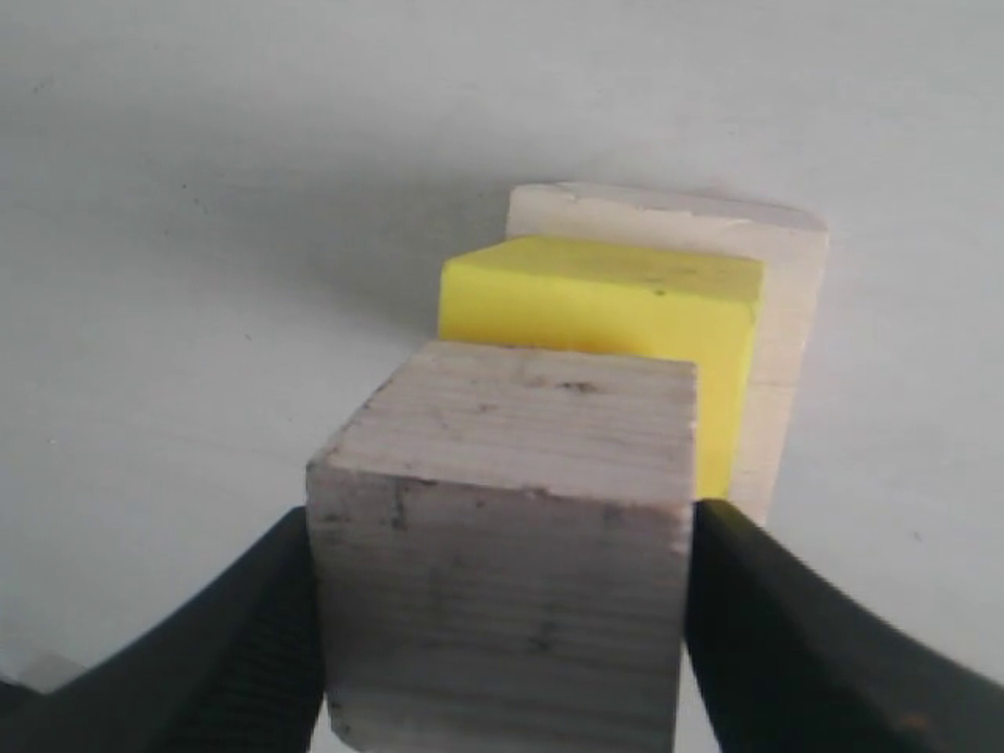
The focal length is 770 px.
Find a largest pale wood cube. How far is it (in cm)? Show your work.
Location: (499, 502)
Edges: (312, 543), (688, 555)
Size in the image = √((688 − 312)² + (555 − 543)²) = 376 px
Actual size ≈ 4.7 cm
Depth = focal length × actual size ÷ size in the image = 770 × 4.7 ÷ 376 = 9.6 cm
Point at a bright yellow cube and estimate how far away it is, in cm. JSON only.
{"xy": [556, 294], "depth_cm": 14.7}
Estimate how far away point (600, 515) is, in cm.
8.8
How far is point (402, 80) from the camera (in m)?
0.296
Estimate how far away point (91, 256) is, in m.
0.370
